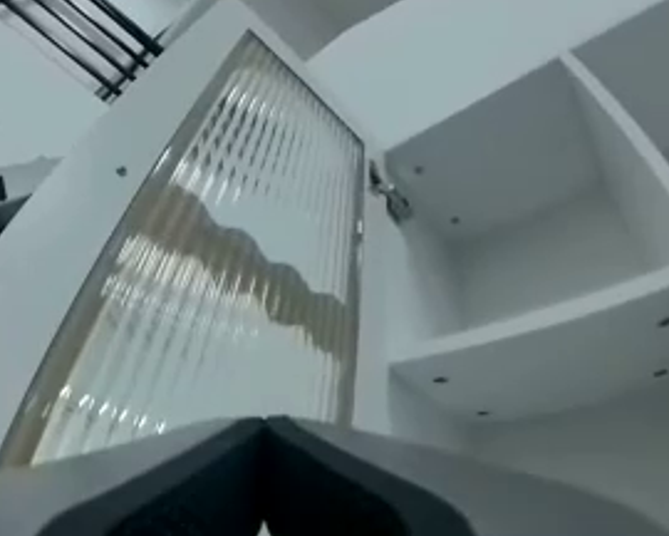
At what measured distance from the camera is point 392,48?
1.371 meters

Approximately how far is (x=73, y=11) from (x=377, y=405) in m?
2.573

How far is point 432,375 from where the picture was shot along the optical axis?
35.9cm

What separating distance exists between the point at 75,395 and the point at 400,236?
409 mm

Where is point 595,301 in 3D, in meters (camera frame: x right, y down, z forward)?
(0.190, 0.027, 0.255)

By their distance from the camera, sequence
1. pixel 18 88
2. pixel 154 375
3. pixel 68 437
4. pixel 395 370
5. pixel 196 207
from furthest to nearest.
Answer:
pixel 18 88 > pixel 395 370 > pixel 196 207 > pixel 154 375 > pixel 68 437

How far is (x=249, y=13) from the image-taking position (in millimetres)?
388

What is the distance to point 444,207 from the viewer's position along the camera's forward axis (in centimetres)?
61.6

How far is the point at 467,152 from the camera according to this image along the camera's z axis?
52.9 cm

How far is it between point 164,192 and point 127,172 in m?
0.027

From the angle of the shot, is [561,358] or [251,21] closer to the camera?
[561,358]

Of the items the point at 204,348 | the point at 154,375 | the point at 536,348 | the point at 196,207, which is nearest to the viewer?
the point at 154,375

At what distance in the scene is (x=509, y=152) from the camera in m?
0.521

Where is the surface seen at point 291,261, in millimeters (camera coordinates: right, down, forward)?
(-33, -5, 293)

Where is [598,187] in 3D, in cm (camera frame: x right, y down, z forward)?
(41.8, -11.6, 54.0)

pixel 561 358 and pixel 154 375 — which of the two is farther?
pixel 561 358

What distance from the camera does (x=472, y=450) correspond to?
0.462 meters

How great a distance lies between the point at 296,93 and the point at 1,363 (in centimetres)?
38.3

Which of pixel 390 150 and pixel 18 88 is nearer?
pixel 390 150

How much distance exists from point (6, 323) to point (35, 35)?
7.432ft

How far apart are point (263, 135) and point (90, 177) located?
0.177m

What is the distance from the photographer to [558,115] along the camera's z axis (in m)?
0.462

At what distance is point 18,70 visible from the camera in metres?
1.079
